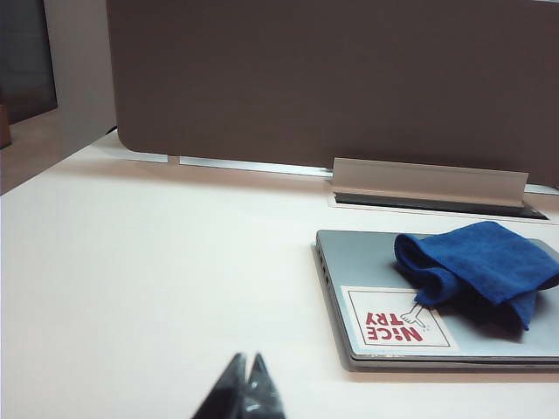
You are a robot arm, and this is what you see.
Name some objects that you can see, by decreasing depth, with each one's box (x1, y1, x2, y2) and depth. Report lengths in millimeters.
1. dark brown desk divider: [107, 0, 559, 184]; 703 mm
2. blue cloth: [394, 222, 559, 330]; 417 mm
3. gray laptop: [316, 230, 559, 368]; 368 mm

